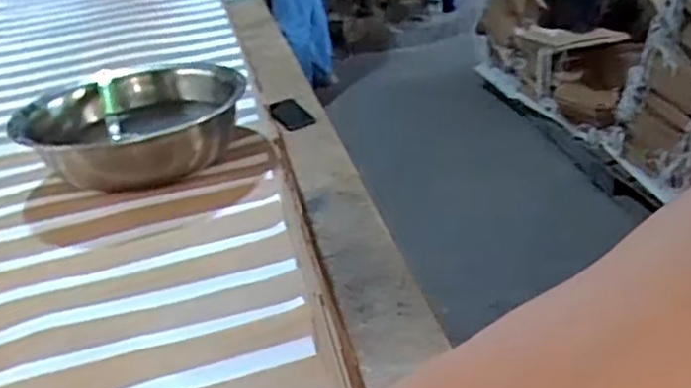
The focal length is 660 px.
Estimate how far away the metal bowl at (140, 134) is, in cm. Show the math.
Edges: (5, 128), (244, 91)
Actual span ≈ 43.8 cm
Span in pixels = √((244 − 5)² + (128 − 91)²) = 242 px
Distance = focal length × actual span / span in pixels = 660 × 43.8 / 242 = 119.5 cm
